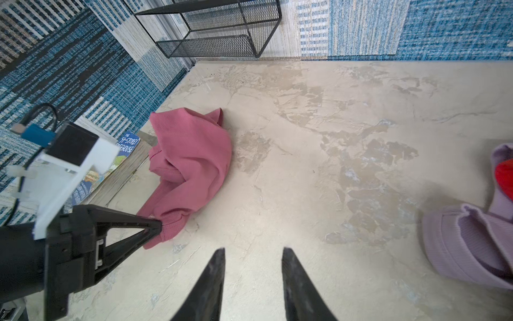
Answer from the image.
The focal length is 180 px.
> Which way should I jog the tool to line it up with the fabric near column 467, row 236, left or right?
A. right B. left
A. right
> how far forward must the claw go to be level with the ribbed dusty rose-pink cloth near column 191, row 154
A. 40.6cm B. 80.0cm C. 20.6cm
C. 20.6cm
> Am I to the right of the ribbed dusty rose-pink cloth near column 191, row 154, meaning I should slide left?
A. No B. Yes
B. Yes
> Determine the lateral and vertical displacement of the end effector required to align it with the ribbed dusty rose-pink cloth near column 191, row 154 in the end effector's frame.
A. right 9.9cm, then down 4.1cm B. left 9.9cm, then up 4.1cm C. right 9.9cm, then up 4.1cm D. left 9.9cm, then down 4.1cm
D. left 9.9cm, then down 4.1cm
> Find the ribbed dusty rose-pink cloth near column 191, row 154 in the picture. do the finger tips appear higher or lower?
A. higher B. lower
B. lower
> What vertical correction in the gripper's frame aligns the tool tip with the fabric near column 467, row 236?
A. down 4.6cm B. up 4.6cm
A. down 4.6cm
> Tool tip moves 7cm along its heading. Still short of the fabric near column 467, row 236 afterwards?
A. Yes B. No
B. No
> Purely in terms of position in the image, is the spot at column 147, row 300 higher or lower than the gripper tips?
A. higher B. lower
B. lower
